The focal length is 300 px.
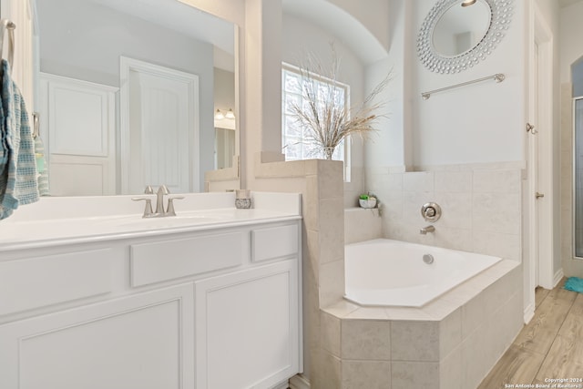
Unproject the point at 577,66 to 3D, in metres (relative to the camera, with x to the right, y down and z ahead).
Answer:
(3.26, -1.46, 3.41)

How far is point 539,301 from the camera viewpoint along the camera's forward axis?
2449 mm

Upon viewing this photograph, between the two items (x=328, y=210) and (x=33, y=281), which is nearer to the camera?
(x=33, y=281)

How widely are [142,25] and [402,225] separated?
93.5 inches

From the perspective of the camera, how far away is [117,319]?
95cm

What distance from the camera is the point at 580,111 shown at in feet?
9.84

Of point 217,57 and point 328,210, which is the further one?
point 217,57

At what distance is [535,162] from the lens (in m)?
2.57

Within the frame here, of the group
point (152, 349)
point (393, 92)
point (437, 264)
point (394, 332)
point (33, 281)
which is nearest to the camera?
point (33, 281)

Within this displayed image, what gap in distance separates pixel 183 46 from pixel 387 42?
1932mm

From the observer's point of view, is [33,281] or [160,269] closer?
[33,281]

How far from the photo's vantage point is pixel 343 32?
2.66 meters

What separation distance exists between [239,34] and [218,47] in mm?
163

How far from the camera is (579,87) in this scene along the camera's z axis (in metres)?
3.38

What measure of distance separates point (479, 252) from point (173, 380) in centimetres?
218

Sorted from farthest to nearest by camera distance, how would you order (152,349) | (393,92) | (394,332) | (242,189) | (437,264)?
(393,92)
(437,264)
(242,189)
(394,332)
(152,349)

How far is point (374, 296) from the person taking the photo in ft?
4.72

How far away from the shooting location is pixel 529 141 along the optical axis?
2219 millimetres

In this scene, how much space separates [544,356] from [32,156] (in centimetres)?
254

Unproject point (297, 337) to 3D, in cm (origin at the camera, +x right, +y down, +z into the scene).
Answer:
(3, 68, 142)

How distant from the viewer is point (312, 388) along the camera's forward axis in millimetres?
1383

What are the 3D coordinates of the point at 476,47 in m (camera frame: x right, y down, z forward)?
(1.45, -1.14, 2.34)

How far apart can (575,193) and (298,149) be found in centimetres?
288
